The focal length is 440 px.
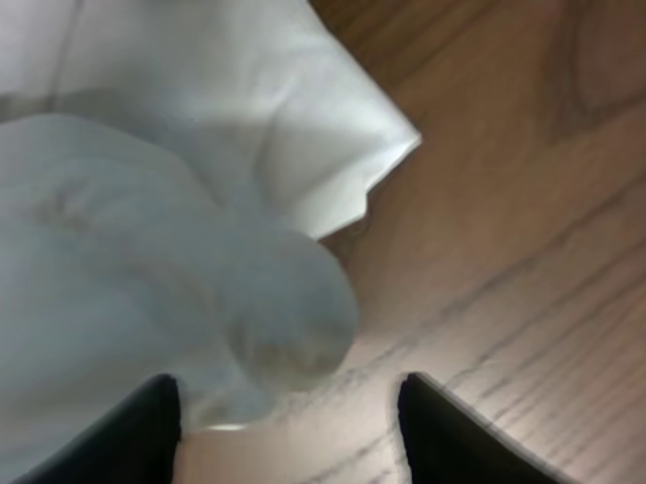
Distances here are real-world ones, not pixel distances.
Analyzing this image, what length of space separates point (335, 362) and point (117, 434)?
0.099 m

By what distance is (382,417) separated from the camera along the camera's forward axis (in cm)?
15.7

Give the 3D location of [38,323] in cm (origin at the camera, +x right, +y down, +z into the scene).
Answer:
(-9.6, 2.7, 13.9)

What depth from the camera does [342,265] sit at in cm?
15.4

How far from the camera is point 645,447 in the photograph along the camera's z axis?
0.161m

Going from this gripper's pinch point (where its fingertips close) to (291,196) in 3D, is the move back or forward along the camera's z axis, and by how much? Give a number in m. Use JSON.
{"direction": "forward", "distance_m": 0.050}

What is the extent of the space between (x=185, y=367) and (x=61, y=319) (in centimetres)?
4.5

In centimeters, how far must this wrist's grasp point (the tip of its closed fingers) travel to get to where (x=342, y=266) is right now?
6.6

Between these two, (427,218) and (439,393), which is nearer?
(439,393)

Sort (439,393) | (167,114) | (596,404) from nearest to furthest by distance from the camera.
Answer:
(439,393) < (167,114) < (596,404)

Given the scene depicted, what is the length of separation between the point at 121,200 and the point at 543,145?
5.68 inches

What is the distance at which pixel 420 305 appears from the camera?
0.156 meters

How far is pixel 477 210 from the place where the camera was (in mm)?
156

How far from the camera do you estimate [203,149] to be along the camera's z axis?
14.2cm

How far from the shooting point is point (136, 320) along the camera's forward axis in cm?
14.2

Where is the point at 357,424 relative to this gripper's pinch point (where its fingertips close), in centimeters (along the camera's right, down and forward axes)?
(2.0, 3.1, 6.2)

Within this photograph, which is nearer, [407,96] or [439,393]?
[439,393]

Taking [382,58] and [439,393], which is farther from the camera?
[382,58]

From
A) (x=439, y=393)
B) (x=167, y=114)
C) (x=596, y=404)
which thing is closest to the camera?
(x=439, y=393)

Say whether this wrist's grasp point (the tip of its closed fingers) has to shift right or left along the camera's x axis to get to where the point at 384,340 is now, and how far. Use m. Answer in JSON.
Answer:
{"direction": "right", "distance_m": 0.030}

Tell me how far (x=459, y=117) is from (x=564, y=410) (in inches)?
4.31

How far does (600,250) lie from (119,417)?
0.160 meters

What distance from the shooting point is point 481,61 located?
0.155 metres

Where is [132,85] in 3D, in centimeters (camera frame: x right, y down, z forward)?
(-6.2, -5.1, 13.7)

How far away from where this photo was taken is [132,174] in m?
0.139

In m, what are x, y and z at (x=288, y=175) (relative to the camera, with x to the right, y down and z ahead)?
(-0.012, -0.022, 0.144)
